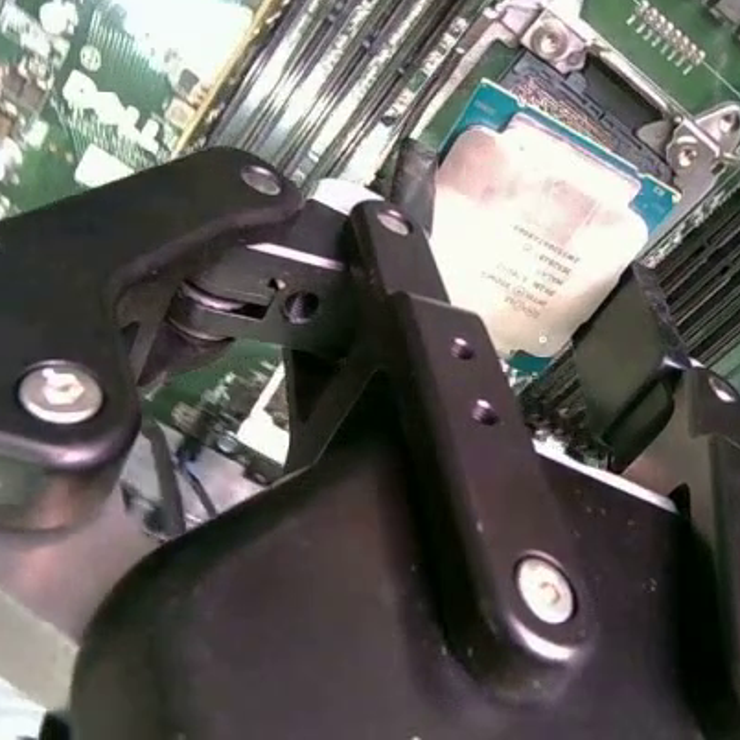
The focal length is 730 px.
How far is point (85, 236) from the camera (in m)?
0.082
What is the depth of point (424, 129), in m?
0.190
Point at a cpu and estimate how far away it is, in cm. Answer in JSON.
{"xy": [549, 225], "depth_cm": 14.5}
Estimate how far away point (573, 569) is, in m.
0.068
